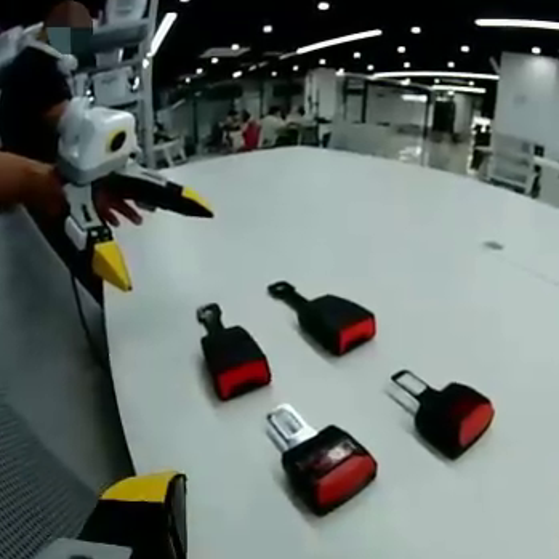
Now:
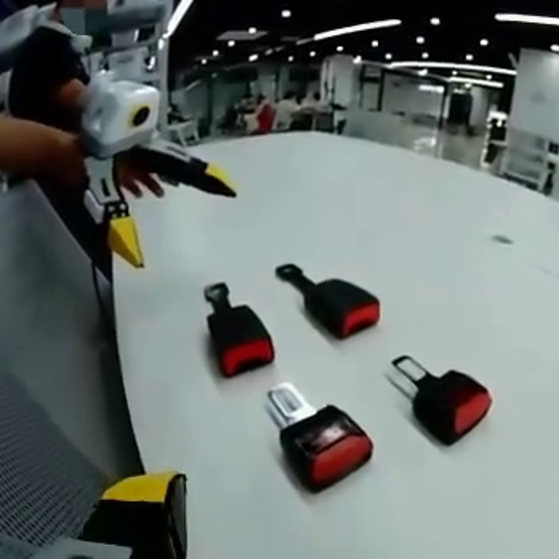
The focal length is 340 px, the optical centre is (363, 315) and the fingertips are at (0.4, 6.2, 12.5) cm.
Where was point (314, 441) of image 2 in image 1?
[317, 463]
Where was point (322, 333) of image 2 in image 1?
[318, 351]
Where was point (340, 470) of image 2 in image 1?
[345, 491]
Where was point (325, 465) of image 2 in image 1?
[330, 487]
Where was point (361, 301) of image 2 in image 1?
[356, 317]
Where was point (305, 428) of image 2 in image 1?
[307, 450]
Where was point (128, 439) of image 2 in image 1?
[126, 464]
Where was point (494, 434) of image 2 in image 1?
[498, 445]
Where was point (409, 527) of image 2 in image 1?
[418, 544]
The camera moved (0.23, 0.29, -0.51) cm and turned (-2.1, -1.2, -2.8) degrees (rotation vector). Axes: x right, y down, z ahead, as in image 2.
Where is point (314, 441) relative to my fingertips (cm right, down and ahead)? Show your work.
Match in image 1: (317, 463)
Lens distortion: too large to triangulate
Depth by eye: about 20.8 cm
Right of the camera: about -3.2 cm
Down from the camera: about 8.2 cm
From the fingertips = (right, down, depth) - fingertips = (-3.2, 8.2, 20.8) - (0.4, 6.2, 12.5) = (-3.6, 2.0, 8.3) cm
Would closing now pinch that exact spot? no
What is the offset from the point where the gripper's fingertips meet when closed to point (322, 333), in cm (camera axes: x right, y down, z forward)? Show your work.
Match in image 1: (318, 351)
Lens distortion: small
With the camera's turn undone = (318, 351) rotated by (2.1, 1.2, 2.8) degrees = (324, 336)
Parallax in y = 336 - 333 = 3 px, too small to triangulate
Depth by eye: about 33.5 cm
Right of the camera = (x - centre x) * depth / focal length = (322 - 363) * 33.5 / 340 = -4.0 cm
Down from the camera = (y - centre y) * depth / focal length = (333 - 315) * 33.5 / 340 = 1.8 cm
From the fingertips = (right, down, depth) - fingertips = (-4.0, 1.8, 33.5) - (0.4, 6.2, 12.5) = (-4.4, -4.4, 21.0) cm
Would closing now pinch that exact spot? no
